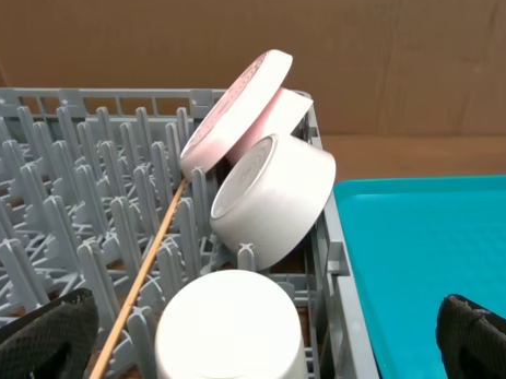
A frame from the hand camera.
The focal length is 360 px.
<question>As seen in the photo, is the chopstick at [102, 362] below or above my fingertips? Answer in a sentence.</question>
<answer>In the photo, the chopstick at [102, 362] is below the fingertips.</answer>
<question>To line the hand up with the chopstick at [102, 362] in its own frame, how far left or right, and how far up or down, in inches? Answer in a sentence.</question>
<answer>Move the gripper 4.2 inches to the left and 5.0 inches down.</answer>
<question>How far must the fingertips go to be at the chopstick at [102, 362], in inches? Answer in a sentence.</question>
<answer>That's about 7.3 inches.</answer>
